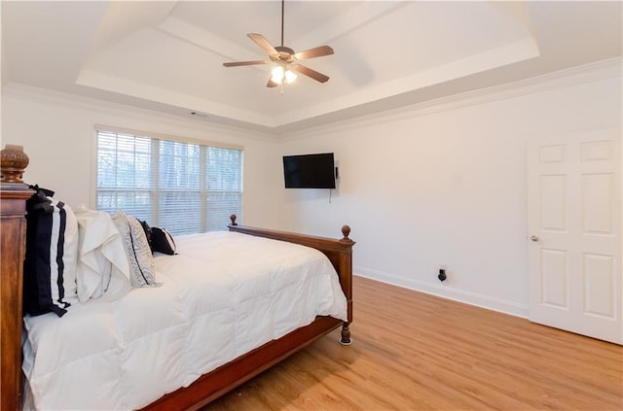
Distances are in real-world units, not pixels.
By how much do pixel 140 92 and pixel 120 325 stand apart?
336cm

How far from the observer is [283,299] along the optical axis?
2041mm

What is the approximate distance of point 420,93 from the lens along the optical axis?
3.58 metres

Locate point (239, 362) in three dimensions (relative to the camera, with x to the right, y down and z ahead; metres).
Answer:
(-0.44, 0.98, 1.79)

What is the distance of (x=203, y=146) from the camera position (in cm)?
483

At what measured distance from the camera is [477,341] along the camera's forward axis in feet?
8.54

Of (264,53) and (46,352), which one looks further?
(264,53)

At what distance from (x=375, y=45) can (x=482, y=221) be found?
2.42 metres

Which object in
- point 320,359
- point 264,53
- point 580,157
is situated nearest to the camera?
point 320,359

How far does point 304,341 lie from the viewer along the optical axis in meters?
2.22

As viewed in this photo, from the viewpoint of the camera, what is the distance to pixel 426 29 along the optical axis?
2967 mm

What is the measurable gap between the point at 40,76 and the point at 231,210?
3.01 meters

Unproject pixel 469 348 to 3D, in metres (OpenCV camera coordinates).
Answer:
(1.36, 1.23, 2.48)

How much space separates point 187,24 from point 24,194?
2.94m

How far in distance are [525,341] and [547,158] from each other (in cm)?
179

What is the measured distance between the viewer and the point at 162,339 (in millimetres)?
1435

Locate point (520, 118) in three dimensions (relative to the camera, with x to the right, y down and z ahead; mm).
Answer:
(2303, -966, 3188)

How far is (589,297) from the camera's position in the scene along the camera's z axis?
2715 millimetres

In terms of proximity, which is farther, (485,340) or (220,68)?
(220,68)

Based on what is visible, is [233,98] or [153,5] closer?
[153,5]

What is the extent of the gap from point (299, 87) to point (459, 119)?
2.29 m

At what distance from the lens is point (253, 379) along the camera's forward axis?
2.05m

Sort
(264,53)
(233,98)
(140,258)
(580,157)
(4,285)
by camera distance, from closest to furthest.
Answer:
(4,285) < (140,258) < (580,157) < (264,53) < (233,98)
